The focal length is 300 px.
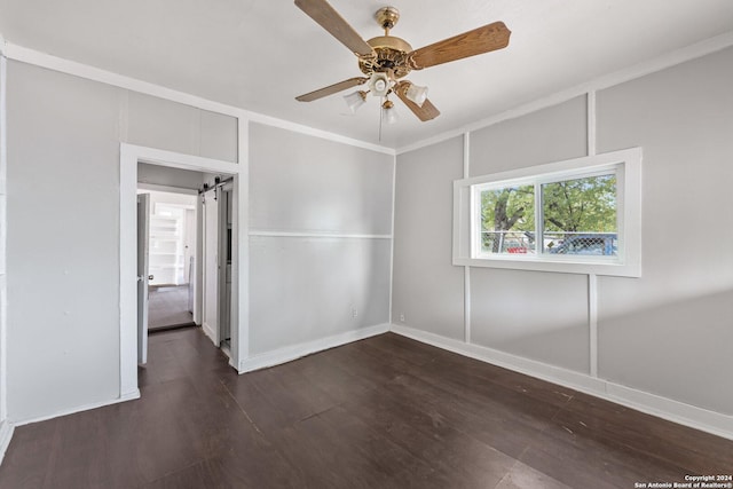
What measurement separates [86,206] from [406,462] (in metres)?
3.06

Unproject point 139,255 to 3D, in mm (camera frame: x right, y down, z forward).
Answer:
(-2463, 124, 3209)

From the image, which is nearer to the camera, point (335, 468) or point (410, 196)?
point (335, 468)

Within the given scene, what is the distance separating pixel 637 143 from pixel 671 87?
43 cm

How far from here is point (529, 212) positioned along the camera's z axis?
10.7 feet

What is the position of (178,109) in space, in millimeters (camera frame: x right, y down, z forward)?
(-1762, -1264, 2770)

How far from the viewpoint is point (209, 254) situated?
4.17 meters

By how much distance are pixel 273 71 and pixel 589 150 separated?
286 centimetres

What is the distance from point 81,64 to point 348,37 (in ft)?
7.85

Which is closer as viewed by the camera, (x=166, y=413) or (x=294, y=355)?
(x=166, y=413)

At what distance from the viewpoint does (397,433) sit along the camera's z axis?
7.04ft

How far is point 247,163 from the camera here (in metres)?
3.17

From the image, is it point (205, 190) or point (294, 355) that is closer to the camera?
point (294, 355)

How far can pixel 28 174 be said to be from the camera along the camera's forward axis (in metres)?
2.18

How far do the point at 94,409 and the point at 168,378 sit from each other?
607 millimetres

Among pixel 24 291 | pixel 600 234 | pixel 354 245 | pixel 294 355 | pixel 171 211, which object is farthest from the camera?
pixel 171 211

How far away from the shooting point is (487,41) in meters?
1.46

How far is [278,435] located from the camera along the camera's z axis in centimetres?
211

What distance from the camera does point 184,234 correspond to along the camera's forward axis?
916 centimetres

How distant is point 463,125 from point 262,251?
2.79 meters

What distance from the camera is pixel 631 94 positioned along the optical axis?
2.47 metres

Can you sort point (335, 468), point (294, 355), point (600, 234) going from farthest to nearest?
point (294, 355) > point (600, 234) > point (335, 468)

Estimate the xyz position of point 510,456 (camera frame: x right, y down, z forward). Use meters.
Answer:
(0.93, 1.38, 1.92)
